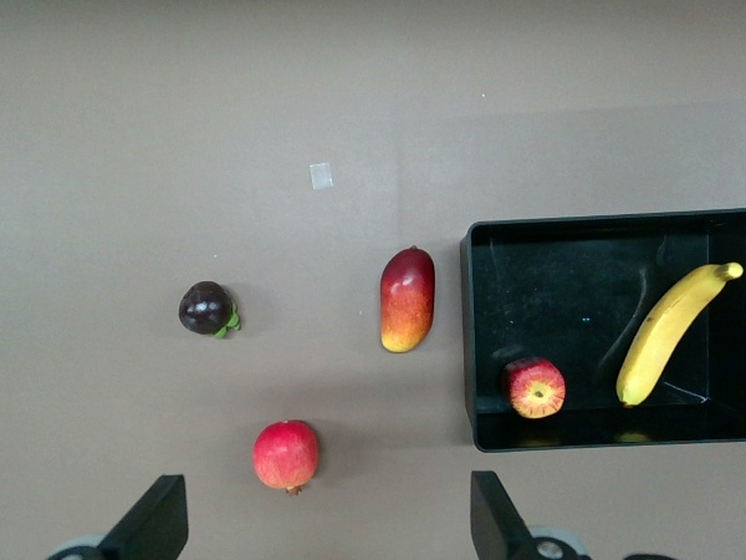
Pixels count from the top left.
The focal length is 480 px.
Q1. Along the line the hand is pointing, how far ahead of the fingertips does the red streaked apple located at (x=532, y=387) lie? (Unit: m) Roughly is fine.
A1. 0.36 metres

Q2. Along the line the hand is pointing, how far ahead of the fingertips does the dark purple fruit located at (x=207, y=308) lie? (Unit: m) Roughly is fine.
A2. 0.39 metres

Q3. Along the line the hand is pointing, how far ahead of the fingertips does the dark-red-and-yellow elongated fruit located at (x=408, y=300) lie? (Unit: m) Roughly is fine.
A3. 0.38 metres

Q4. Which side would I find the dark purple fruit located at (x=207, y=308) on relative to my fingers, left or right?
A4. left

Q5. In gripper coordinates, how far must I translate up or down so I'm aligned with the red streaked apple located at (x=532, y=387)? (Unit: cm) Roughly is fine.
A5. 7 centimetres down

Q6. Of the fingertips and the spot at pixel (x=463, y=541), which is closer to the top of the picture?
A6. the fingertips

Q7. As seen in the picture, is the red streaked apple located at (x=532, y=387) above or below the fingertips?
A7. above

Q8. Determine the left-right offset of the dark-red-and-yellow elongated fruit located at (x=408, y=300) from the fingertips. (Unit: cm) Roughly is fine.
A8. 6 centimetres to the right

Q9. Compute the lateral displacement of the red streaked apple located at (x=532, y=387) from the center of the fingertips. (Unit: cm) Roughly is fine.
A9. 20 centimetres to the right

